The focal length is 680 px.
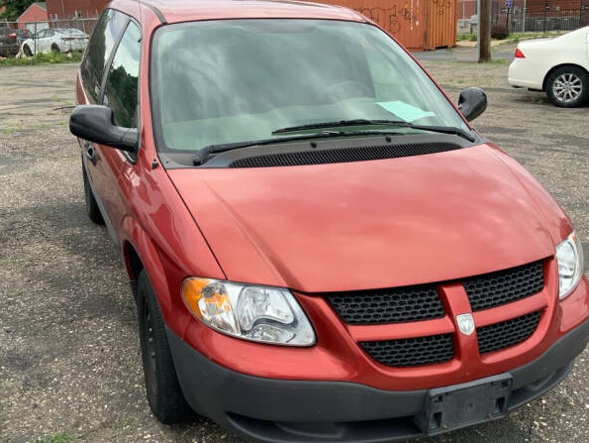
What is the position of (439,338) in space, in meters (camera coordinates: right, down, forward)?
(0.49, 0.39, 2.29)

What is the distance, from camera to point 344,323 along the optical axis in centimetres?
226

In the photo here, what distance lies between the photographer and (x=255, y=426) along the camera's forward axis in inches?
92.3

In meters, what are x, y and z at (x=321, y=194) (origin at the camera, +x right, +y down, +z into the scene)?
(0.11, -0.11, 2.66)

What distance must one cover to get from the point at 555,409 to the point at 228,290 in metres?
1.68

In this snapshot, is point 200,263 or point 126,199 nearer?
point 200,263

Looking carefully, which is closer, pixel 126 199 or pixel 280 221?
pixel 280 221

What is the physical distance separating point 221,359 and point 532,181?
5.47ft

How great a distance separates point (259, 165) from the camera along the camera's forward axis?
9.44 feet

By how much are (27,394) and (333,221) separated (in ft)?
5.81

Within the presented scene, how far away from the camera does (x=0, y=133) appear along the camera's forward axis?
10.1 m

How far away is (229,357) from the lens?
2267 mm

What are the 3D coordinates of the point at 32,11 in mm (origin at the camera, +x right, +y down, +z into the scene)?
(-27413, -21934, 70628)

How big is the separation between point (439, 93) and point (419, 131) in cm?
55

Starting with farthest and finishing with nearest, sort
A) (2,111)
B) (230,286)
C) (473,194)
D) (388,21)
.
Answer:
(388,21) → (2,111) → (473,194) → (230,286)

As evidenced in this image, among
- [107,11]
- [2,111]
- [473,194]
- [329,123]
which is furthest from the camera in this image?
[2,111]

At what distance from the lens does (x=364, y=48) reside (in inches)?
152

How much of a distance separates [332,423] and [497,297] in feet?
2.38

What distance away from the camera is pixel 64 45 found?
3094cm

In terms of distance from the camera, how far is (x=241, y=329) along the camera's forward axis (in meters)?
2.30

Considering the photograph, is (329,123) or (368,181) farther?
(329,123)

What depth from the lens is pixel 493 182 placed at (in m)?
2.90

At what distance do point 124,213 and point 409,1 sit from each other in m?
25.2
